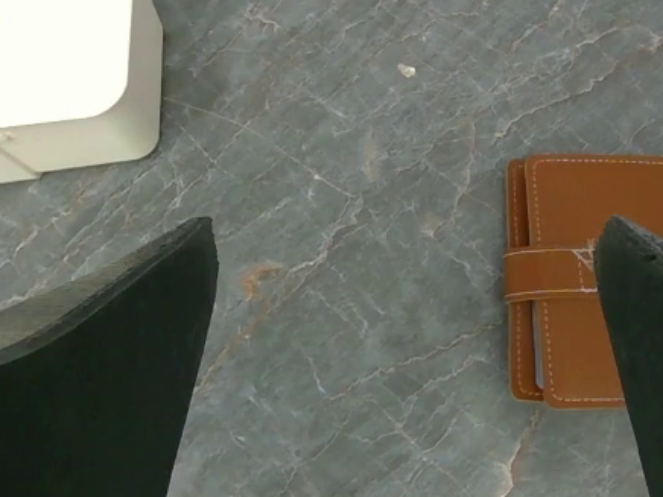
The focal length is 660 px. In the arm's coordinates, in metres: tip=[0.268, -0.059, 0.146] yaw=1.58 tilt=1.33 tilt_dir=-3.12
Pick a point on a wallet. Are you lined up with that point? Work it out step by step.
Wallet: at (569, 192)
Spot straight below the gripper: (425, 337)
Error right in the picture ≈ 0.063 m
Error up in the picture ≈ 0.056 m
Picture right, in the arm's axes = (cos(yaw), sin(yaw)) = (cos(1.58), sin(1.58)) = (-0.009, 1.000)
Picture up, in the arm's axes = (-sin(yaw), cos(yaw)) = (-1.000, -0.009)
Move = error right × picture right + error up × picture up = 0.063 × (-0.009, 1.000) + 0.056 × (-1.000, -0.009) = (-0.057, 0.062) m
Target = tip + move = (0.268, -0.059) + (-0.057, 0.062) = (0.211, 0.003) m
Length of the move = √((-0.057)² + 0.062²) = 0.084 m
Lined up (within 0.02 m)? 0.084 ≥ 0.02, so no
